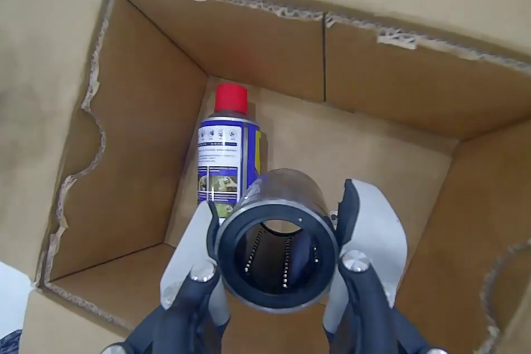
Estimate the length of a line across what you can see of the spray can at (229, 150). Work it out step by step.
True size ~ 5.8 cm
Edge pixels: (197, 150), (260, 150)
Size in the image = 260 - 197 = 63 px
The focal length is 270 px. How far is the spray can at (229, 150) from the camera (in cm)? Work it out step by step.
Distance = focal length * true size / size in the image = 270 * 5.8 / 63 = 24.9 cm
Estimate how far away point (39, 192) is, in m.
0.19
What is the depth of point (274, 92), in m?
0.30
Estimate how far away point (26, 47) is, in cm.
17.5
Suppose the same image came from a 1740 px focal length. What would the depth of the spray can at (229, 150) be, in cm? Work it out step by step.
Distance = focal length * true size / size in the image = 1740 * 5.8 / 63 = 160.2 cm
